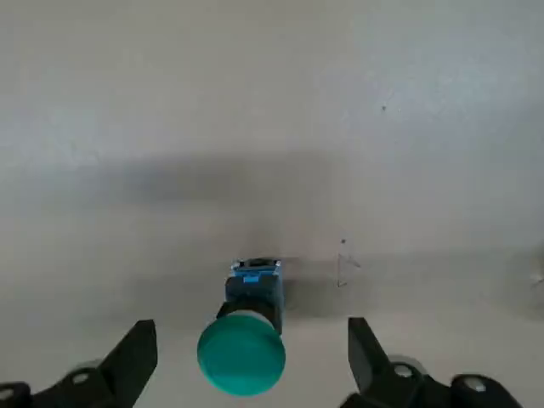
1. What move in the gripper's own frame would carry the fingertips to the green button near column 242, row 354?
0.4 cm left / 0.7 cm down / 1.7 cm back
